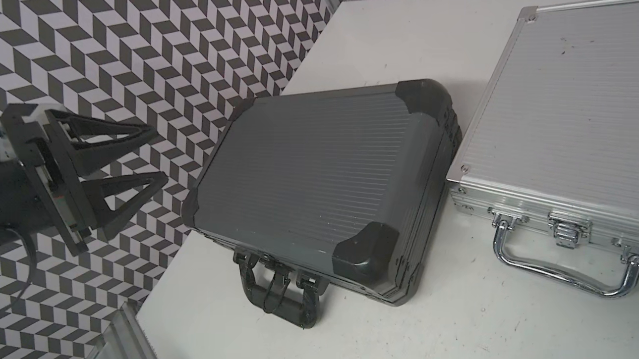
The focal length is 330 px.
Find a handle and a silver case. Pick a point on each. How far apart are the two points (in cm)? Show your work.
Handle: at (638, 259), depth ~ 24.7 cm
Silver case: at (614, 137), depth ~ 25.0 cm
Offset across the image ~ 8.6 cm
Depth offset = 25.0 - 24.7 = 0.3 cm
Straight-line distance = sqrt(offset across the image**2 + depth offset**2) = sqrt(8.6**2 + 0.3**2) = 8.6 cm
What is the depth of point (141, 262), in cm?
59.7
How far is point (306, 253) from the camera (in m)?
0.313
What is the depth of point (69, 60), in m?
0.455
